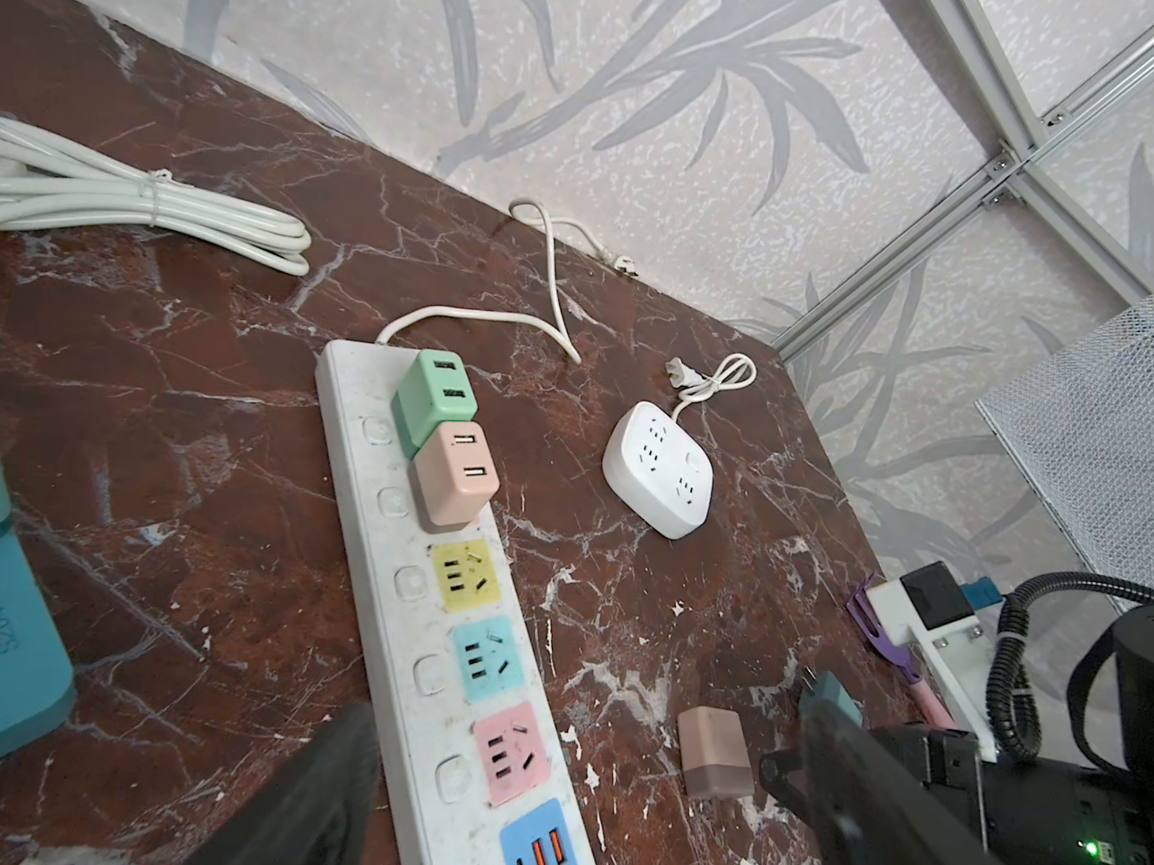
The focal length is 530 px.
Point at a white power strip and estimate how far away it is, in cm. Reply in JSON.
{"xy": [464, 864], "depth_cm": 22.0}
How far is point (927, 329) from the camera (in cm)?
74.8
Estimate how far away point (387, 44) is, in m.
0.458
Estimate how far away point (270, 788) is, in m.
0.072
